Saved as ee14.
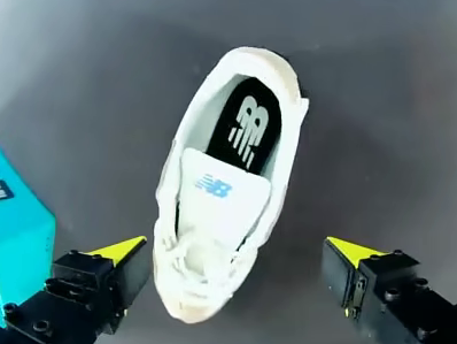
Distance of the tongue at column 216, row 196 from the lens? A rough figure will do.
17 cm
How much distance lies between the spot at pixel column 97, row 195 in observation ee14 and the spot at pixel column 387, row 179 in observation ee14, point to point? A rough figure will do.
37 cm
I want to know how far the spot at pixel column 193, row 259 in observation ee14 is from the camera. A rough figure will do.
19 cm
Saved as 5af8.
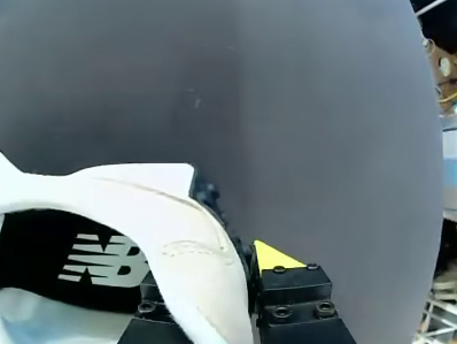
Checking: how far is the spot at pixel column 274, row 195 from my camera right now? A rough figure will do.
21 cm
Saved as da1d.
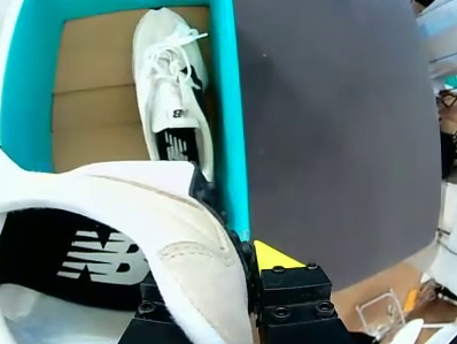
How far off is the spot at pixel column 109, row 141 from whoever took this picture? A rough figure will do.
35 cm
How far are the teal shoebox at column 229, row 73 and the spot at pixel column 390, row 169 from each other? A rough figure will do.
44 cm
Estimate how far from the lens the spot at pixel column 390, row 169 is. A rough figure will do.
47 cm
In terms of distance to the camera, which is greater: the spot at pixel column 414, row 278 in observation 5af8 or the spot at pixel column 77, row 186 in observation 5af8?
The spot at pixel column 414, row 278 in observation 5af8
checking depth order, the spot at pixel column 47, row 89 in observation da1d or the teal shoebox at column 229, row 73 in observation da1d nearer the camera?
The teal shoebox at column 229, row 73 in observation da1d
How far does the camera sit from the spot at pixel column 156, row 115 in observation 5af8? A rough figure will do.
19 cm
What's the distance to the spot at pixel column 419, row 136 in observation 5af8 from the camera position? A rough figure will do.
24 cm
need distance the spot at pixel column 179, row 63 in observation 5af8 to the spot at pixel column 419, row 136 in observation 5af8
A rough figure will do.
30 cm
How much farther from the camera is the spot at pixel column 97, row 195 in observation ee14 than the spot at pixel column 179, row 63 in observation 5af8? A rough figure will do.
11 cm
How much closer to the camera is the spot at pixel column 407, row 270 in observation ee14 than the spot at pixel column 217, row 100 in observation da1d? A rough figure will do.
28 cm
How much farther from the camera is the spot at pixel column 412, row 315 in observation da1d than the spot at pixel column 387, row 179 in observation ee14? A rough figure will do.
142 cm
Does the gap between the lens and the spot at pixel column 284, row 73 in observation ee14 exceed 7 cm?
Yep
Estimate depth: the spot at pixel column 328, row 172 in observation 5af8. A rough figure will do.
22 cm
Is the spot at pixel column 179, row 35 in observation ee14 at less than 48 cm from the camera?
Yep
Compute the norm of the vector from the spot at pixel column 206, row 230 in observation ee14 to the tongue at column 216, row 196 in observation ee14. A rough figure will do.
3 cm
